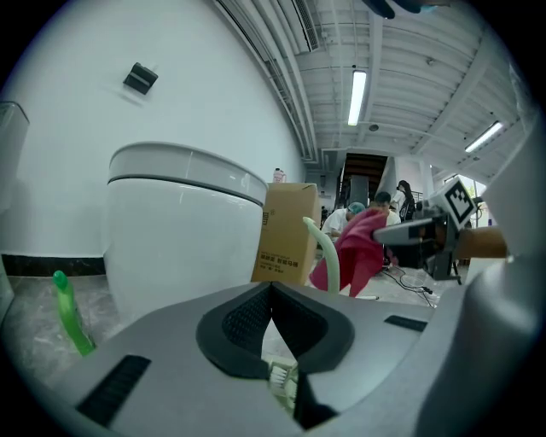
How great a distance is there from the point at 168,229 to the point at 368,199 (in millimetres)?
3904

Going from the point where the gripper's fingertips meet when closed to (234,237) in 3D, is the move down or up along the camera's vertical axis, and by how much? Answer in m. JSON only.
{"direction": "up", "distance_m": 0.028}

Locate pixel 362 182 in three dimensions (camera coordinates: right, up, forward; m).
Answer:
(2.414, 1.027, 2.994)

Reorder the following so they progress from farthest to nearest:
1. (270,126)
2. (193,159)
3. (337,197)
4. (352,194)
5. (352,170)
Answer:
(337,197) > (352,170) > (352,194) > (270,126) > (193,159)

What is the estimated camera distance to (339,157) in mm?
3443

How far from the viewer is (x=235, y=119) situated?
1061 mm

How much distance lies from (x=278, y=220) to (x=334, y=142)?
11.751 feet

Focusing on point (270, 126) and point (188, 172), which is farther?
point (270, 126)

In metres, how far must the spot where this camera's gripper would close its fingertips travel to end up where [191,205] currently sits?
0.12

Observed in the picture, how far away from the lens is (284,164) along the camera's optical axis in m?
2.42

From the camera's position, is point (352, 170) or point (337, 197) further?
point (337, 197)

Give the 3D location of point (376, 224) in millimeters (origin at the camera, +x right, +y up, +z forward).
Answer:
(174, -8, 182)

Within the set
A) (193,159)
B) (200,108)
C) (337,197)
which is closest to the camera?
(193,159)

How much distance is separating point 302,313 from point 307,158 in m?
4.33

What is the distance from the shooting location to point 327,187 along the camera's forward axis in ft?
15.24

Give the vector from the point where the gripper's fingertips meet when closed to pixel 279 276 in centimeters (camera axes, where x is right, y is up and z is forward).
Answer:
(3.1, -27.0, 59.8)

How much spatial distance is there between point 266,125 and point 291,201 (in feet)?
5.16

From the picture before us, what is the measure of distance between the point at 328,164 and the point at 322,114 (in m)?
1.95

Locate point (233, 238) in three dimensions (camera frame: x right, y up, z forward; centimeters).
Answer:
(-5.7, -2.7, 18.0)

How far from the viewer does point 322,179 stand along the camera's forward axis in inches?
182.95

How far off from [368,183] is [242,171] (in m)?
3.91

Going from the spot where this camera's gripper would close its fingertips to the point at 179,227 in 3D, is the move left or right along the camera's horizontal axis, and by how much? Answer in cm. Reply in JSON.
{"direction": "left", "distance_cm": 11.1}

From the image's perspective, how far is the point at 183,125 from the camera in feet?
2.13

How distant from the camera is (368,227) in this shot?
18.6cm

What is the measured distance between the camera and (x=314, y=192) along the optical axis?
0.68 metres

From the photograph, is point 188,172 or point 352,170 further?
point 352,170

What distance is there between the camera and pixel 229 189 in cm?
16.7
